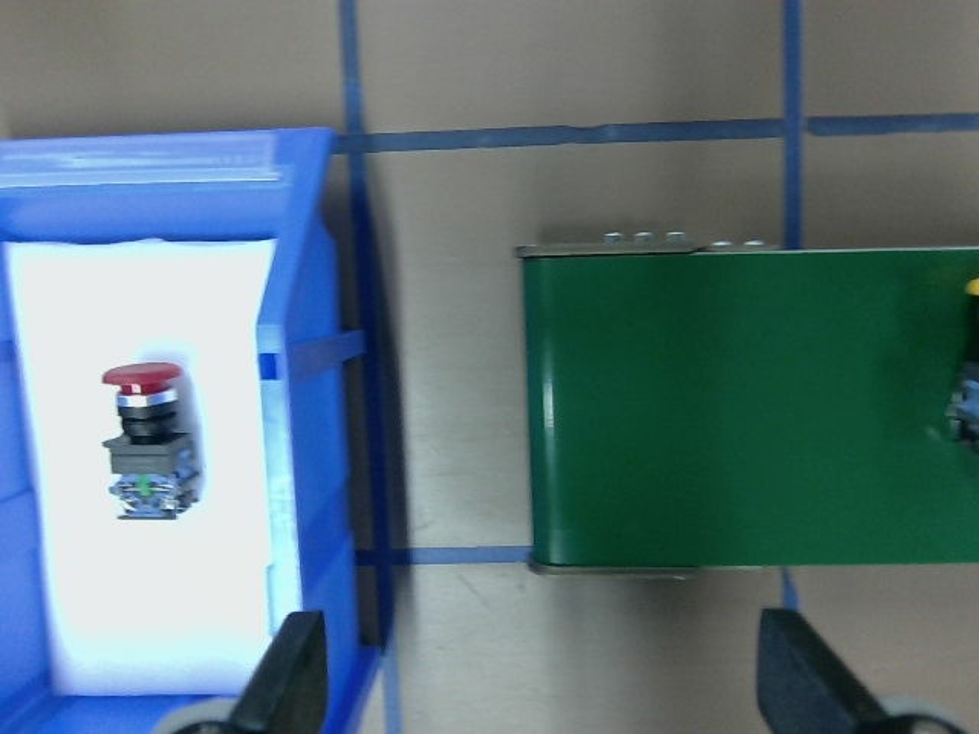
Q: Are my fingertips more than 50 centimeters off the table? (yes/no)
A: no
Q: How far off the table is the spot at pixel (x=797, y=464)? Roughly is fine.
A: 7 centimeters
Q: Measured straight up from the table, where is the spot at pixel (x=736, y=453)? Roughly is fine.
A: 7 centimeters
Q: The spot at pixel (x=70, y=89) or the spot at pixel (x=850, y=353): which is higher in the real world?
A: the spot at pixel (x=850, y=353)
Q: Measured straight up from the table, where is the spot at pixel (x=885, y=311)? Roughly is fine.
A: 7 centimeters
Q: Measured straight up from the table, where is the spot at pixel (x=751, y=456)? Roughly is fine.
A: 7 centimeters
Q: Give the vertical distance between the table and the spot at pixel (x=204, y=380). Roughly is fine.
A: 3 centimeters
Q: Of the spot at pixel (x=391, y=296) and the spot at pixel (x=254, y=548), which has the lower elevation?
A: the spot at pixel (x=391, y=296)
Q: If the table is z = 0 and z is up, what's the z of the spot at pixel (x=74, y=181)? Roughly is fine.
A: 6 centimeters
